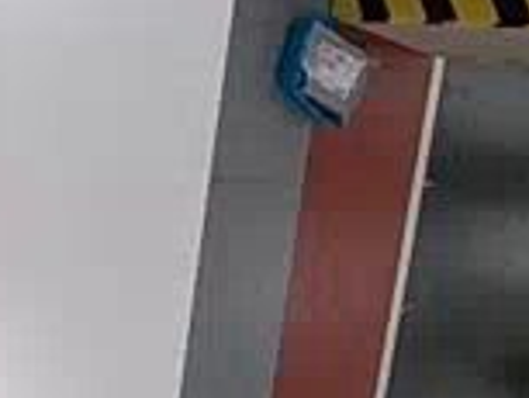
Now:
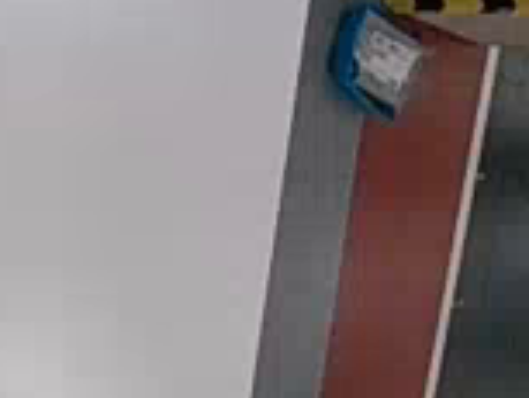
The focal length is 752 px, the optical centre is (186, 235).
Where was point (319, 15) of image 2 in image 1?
[267, 25]
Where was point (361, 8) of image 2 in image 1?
[308, 19]
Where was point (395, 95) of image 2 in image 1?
[343, 103]
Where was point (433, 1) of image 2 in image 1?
[379, 13]
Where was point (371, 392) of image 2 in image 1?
[322, 397]
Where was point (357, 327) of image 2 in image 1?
[308, 332]
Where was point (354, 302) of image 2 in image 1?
[304, 308]
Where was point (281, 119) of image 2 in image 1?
[205, 129]
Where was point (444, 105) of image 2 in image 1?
[391, 114]
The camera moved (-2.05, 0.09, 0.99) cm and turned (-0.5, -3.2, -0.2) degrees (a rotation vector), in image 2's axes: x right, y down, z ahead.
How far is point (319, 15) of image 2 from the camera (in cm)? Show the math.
Match in image 1: (267, 25)
Lens distortion: small
With the camera's turn undone = (267, 25) rotated by (0.5, 3.2, 0.2) degrees = (311, 17)
Disparity in x = 311 - 319 = -8 px, too small to triangulate
Depth by eye: about 188.7 cm
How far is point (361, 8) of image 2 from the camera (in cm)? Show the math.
Match in image 1: (308, 19)
Lens distortion: small
With the camera's turn undone = (308, 19) rotated by (0.5, 3.2, 0.2) degrees = (353, 10)
Disparity in x = 353 - 361 = -8 px, too small to triangulate
Depth by eye: about 194.0 cm
